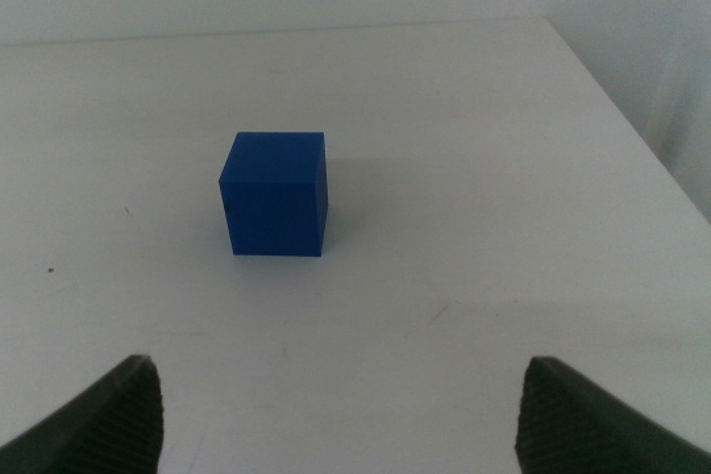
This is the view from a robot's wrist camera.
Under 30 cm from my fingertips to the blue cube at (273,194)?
Yes
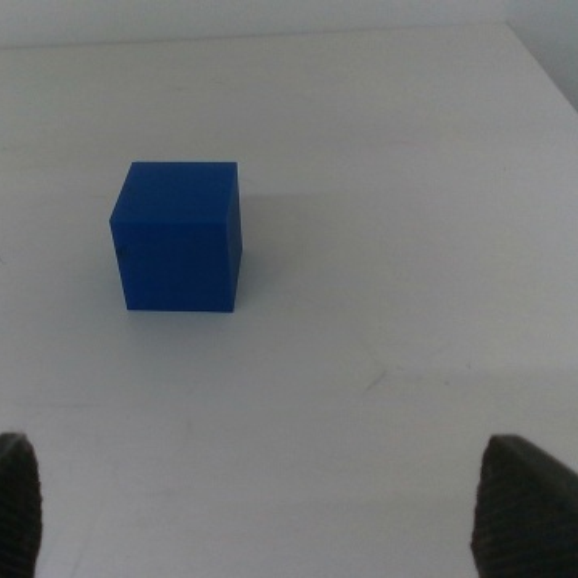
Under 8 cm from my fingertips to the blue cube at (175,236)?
No
